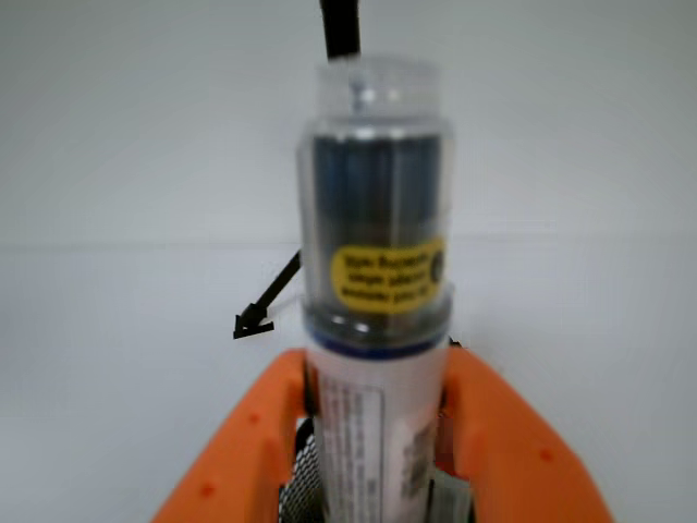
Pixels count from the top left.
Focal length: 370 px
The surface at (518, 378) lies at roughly 9.9 in from the camera.
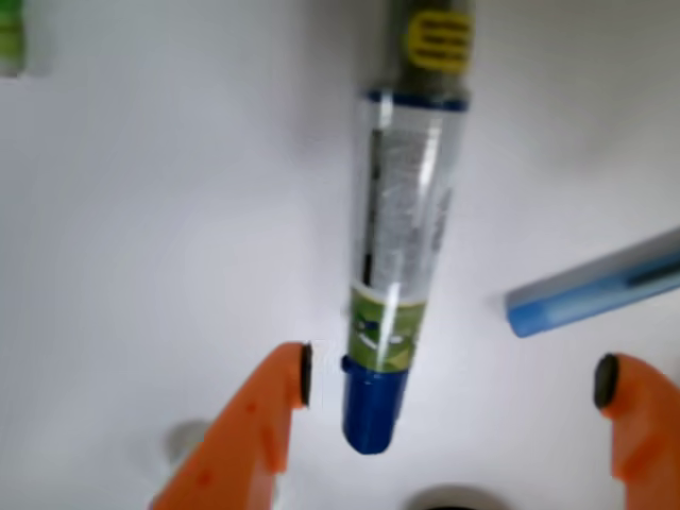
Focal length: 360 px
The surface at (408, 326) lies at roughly 3.5 in from the camera.
